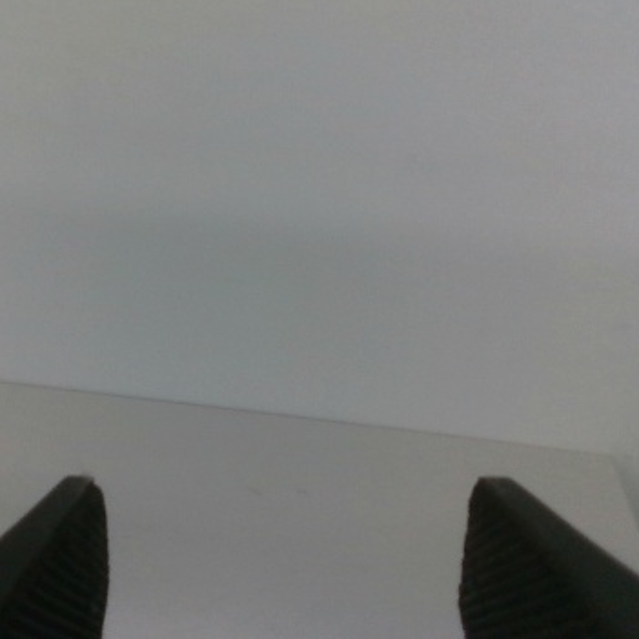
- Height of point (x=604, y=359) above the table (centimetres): 7.8
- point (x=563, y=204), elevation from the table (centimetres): 18.8
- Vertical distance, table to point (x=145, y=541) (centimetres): 0.0
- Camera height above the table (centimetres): 38.6
